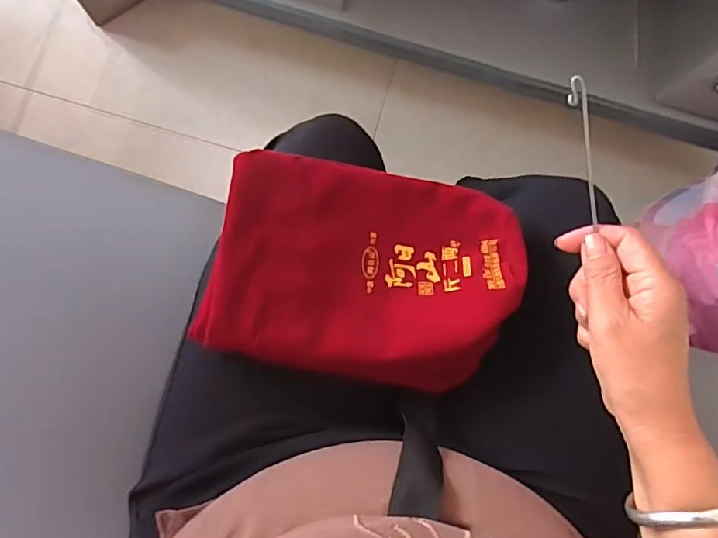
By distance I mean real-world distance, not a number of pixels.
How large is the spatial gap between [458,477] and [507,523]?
0.128ft

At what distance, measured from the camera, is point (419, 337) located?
39.2 centimetres

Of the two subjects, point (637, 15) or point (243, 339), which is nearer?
point (243, 339)

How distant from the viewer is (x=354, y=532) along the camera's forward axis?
0.865 feet

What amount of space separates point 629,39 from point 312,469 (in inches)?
32.89

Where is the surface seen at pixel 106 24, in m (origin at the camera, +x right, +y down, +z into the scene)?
(-0.448, -0.434, 0.947)

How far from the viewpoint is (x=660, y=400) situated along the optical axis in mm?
304

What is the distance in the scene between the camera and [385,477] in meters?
0.348

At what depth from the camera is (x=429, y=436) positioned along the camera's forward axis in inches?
15.06

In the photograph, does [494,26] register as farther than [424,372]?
Yes

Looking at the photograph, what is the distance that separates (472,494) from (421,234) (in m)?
0.193

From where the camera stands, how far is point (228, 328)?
1.172ft

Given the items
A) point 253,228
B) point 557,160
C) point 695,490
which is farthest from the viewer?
point 557,160

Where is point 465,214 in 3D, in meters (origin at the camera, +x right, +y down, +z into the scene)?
(0.085, -0.044, 0.428)

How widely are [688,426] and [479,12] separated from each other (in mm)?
791

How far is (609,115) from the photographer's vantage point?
87.6cm

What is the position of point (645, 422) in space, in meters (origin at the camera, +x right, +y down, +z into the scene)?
(0.164, 0.088, 0.306)

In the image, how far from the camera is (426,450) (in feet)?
1.178

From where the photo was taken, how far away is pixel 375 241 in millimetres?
413

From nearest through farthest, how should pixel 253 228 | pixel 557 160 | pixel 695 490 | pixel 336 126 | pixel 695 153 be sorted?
1. pixel 695 490
2. pixel 253 228
3. pixel 336 126
4. pixel 695 153
5. pixel 557 160

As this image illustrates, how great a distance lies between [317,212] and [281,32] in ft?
2.227

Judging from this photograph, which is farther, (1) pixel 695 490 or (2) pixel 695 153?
(2) pixel 695 153

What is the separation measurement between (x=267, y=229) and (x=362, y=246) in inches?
2.95
